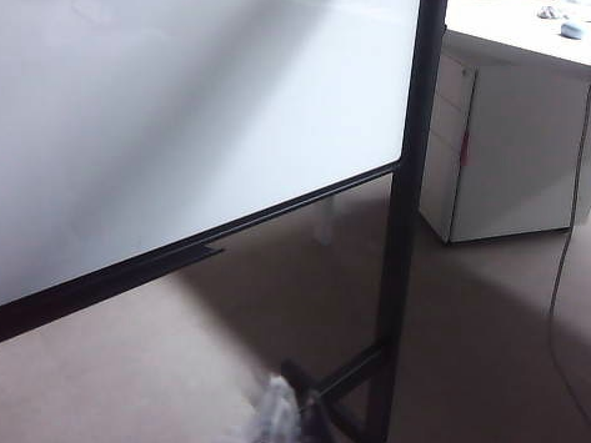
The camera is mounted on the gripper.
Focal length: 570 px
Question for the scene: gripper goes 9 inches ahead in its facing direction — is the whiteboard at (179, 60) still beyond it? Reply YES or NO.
YES
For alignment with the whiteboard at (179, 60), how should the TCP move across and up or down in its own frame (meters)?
Left by 0.140 meters and down by 0.059 meters
